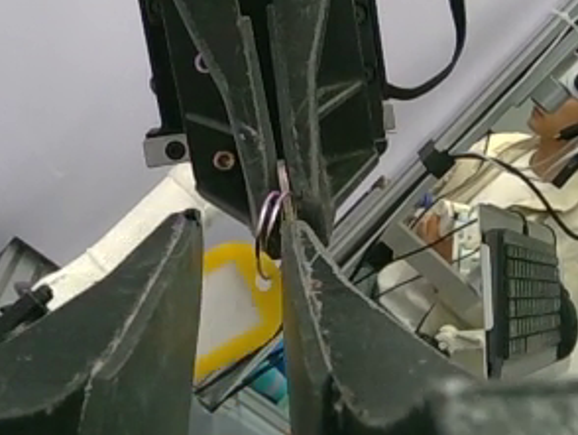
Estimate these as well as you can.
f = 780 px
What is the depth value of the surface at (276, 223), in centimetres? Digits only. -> 16.5
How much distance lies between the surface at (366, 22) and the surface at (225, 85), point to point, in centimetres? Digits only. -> 7.0
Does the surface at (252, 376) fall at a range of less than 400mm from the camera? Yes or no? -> no
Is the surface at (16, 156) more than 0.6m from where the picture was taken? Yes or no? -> yes
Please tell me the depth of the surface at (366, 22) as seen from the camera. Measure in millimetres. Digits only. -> 233
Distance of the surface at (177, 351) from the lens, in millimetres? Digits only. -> 103
